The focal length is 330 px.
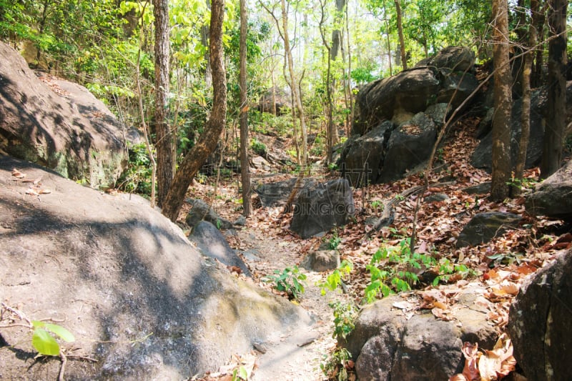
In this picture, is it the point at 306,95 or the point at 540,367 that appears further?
the point at 306,95

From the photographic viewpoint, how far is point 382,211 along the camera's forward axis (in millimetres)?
7715

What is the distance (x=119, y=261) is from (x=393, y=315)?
8.73 feet

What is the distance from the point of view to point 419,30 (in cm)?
1236

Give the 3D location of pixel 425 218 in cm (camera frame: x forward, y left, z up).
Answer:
(671, -285, -57)

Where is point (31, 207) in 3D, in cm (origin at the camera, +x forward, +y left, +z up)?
(319, 248, -17)

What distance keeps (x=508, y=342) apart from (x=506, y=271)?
1235 mm

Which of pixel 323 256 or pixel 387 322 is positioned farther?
pixel 323 256

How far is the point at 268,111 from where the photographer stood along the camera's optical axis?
73.7 ft

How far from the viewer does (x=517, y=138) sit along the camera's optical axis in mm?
8164

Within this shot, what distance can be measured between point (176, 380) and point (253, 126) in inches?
530

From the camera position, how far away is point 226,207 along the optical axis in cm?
1167

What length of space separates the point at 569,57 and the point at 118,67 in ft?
40.9

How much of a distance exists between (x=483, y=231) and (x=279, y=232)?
5.47 m

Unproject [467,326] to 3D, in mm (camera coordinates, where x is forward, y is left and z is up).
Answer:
(2352, -1301, -975)

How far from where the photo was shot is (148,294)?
3.29 meters

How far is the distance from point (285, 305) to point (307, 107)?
52.9ft

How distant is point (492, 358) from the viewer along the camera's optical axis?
6.98 ft

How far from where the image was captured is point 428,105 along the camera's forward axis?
10.9 metres

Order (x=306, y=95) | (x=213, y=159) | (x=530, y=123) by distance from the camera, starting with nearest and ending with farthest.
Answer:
(x=530, y=123), (x=213, y=159), (x=306, y=95)

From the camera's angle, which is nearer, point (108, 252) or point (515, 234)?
point (108, 252)

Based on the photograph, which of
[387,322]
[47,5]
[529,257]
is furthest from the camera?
[47,5]

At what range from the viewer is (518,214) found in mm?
4793
